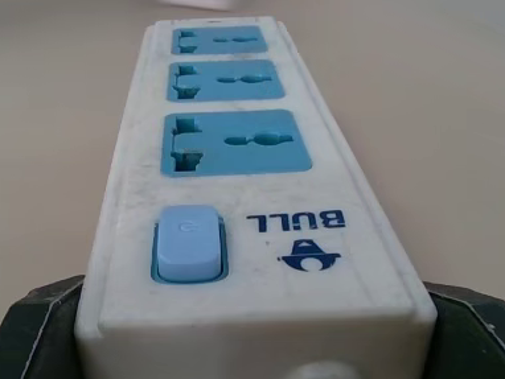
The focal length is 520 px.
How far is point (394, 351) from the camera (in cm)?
8.0
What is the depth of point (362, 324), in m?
0.077
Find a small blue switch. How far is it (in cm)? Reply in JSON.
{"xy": [188, 246], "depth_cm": 8.6}
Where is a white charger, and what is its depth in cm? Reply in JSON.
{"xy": [255, 296], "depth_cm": 8.1}
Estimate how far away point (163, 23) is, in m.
0.195
